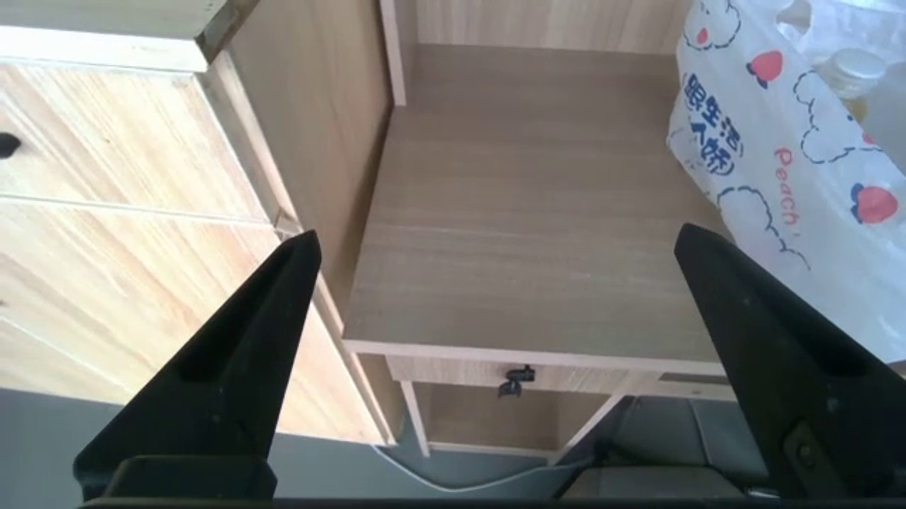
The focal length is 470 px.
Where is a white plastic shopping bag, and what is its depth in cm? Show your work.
Location: (803, 184)
Edges: (728, 227), (867, 135)
Size in the image = sqrt((867 - 728)^2 + (227 - 135)^2) = 167 px
Actual size ≈ 12.2 cm
Depth = focal length * actual size / size in the image = 470 * 12.2 / 167 = 34.3 cm
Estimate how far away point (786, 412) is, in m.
0.09
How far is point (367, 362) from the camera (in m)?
0.61
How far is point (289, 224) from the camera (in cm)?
35.6
